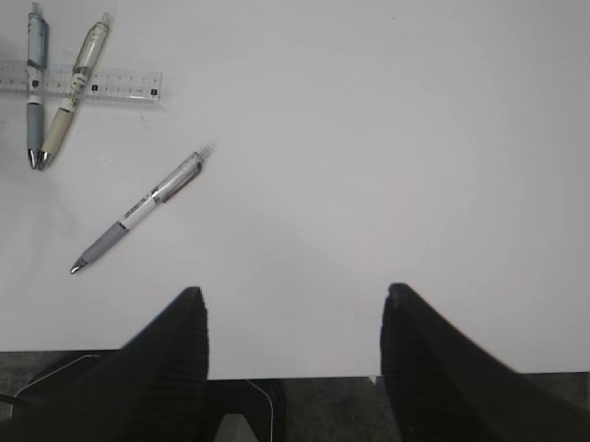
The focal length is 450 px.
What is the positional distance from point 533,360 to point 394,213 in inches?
6.34

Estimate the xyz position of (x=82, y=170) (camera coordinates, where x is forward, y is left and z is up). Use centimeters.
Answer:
(38.4, 18.1, 2.7)

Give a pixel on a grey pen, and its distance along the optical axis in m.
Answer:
(137, 213), 0.371 m

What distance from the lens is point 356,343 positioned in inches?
14.46

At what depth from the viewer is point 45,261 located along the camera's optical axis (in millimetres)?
373

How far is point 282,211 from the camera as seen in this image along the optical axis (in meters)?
0.382

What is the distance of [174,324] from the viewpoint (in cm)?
9.5

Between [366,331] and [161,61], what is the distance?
0.953ft

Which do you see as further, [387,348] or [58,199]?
[58,199]

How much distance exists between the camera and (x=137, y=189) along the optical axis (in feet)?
1.256

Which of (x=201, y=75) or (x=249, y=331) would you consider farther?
(x=201, y=75)

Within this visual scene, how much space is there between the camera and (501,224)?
38.4cm

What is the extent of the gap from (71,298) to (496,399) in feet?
1.214

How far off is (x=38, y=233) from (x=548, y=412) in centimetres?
39.8

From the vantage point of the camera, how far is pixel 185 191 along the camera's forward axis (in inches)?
15.08

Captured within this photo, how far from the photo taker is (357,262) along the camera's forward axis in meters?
0.377

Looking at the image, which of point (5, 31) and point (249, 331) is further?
point (5, 31)

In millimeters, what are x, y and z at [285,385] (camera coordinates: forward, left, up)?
(1150, 29, -461)
